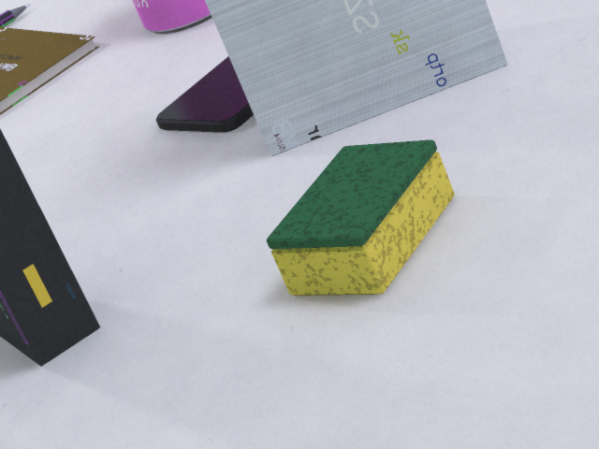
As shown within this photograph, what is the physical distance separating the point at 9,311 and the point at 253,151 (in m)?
0.212

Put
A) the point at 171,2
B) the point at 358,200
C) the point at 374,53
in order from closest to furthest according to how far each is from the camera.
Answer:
the point at 358,200 < the point at 374,53 < the point at 171,2

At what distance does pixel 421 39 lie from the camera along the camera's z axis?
3.424ft

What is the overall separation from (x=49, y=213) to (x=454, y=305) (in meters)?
0.352

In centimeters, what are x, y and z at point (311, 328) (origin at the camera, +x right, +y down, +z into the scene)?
(0.6, 5.1, 88.2)

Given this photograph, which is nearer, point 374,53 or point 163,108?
point 374,53

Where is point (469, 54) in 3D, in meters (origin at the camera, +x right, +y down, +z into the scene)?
(0.099, -0.099, 1.051)

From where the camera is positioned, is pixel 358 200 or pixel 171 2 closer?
pixel 358 200

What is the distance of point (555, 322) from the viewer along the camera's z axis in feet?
2.652

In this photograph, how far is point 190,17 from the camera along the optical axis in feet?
4.265

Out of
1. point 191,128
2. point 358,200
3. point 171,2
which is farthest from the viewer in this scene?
point 171,2

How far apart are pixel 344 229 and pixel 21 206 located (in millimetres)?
170

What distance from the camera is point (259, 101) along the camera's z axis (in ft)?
3.448

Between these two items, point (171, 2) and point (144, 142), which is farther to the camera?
point (171, 2)

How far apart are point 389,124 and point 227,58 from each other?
0.196 m

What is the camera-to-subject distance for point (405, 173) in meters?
0.906

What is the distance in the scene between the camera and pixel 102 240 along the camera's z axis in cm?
105.4

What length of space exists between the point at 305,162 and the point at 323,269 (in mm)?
164

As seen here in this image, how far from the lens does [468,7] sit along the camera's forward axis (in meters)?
1.038

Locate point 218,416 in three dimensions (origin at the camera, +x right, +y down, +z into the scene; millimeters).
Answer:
(-38, 90, 844)

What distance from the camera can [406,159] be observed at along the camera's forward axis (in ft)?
3.014

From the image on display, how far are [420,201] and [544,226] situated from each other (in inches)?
2.63

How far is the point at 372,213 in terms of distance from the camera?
88.2 centimetres
